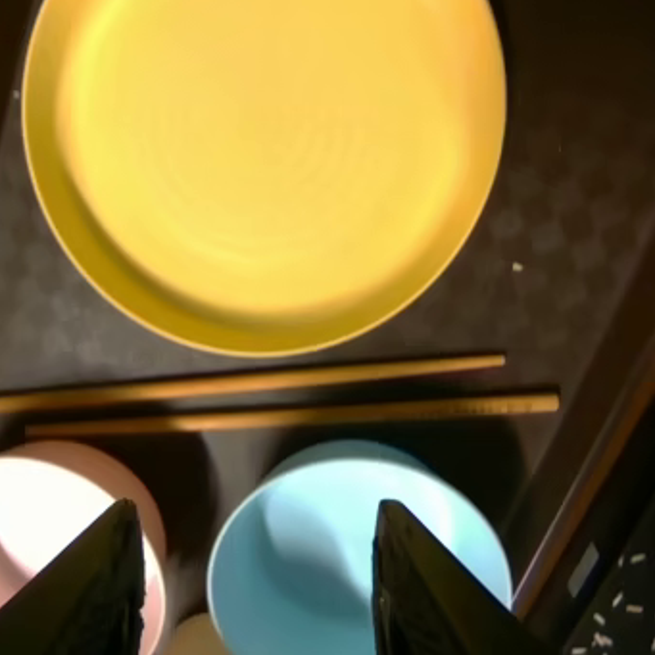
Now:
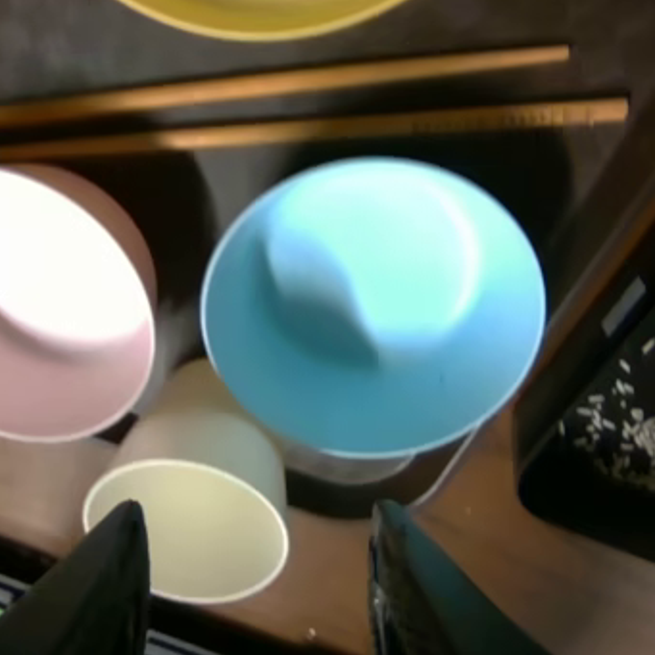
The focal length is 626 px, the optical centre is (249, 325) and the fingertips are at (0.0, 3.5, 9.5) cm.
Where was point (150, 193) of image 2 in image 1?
[163, 464]
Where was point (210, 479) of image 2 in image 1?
out of view
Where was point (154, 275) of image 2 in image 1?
[164, 537]
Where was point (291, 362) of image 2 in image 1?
[287, 617]
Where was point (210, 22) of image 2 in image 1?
[217, 342]
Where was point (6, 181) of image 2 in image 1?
[39, 470]
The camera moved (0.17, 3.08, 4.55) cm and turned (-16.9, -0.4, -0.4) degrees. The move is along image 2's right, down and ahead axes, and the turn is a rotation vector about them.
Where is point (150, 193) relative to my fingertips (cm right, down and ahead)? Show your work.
Match in image 1: (163, 464)
Lens distortion: small
Corrected for the turn = (163, 464) rotated by (16.9, 0.4, 0.4) degrees = (169, 276)
Disparity in y = 276 - 193 = 83 px
Pixels from centre = 276 - 325 = -49 px
Depth = (focal length * move down - pixels from centre * move ahead) / disparity = (626 * 3.08 - (-49) * 4.55) / 83 = (1928.08 - (-222.95)) / 83 = 2151.03 / 83 = 25.9 cm
Right of the camera = (x - centre x) * depth / focal length = (150 - 249) * 25.9 / 626 = -4.1 cm
Down from the camera = (y - centre y) * depth / focal length = (193 - 325) * 25.9 / 626 = -5.5 cm
From the fingertips = (right, down, depth) - fingertips = (-4.1, -5.5, 25.9) - (0.0, 3.5, 9.5) = (-4.1, -9.0, 16.4) cm
Is that point where the fingertips would close? no
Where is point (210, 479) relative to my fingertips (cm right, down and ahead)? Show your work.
Match in image 1: out of view, so can't triangulate
Estimated depth ~ 27.2 cm
Right of the camera = (x - centre x) * depth / focal length = (210 - 249) * 27.2 / 626 = -1.7 cm
Down from the camera = (y - centre y) * depth / focal length = (479 - 325) * 27.2 / 626 = 6.7 cm
From the fingertips = (right, down, depth) - fingertips = (-1.7, 6.7, 27.2) - (0.0, 3.5, 9.5) = (-1.7, 3.2, 17.7) cm
Is that point where the fingertips would close? no
